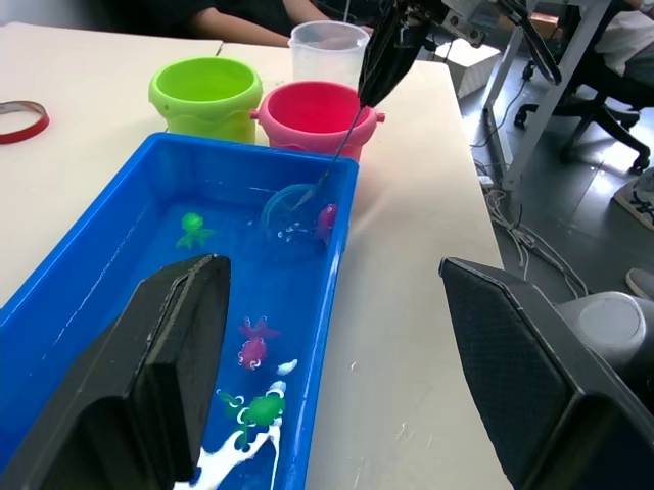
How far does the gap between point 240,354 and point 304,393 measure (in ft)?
0.279

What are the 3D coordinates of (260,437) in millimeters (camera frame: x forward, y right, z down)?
(250, -41, 121)

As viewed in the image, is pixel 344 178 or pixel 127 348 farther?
pixel 344 178

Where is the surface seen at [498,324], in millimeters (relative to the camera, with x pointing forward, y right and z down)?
(72, 31, 14)

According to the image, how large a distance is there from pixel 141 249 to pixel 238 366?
137mm

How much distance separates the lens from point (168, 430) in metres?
0.061

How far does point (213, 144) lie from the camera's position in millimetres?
365

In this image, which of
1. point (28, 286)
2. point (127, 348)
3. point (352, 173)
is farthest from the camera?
point (352, 173)

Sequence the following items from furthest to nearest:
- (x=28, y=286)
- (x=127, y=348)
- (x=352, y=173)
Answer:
(x=352, y=173) → (x=28, y=286) → (x=127, y=348)

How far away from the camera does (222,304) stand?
8.8cm

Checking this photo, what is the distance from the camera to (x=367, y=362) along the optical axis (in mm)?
308

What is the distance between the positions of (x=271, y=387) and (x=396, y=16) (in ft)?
0.912

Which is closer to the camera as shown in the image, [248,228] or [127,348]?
[127,348]

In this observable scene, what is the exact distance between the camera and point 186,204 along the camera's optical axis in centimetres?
39.2

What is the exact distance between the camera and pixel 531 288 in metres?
0.073

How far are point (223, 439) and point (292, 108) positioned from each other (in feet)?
1.049

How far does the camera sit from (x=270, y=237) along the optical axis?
37.2 centimetres

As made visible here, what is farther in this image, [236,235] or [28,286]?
[236,235]

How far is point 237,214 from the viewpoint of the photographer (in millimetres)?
397

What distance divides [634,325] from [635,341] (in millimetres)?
17

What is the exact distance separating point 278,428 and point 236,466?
0.107 feet

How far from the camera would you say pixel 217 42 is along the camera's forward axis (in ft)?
2.337

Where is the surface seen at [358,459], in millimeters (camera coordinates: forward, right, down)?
(262, 21, 142)
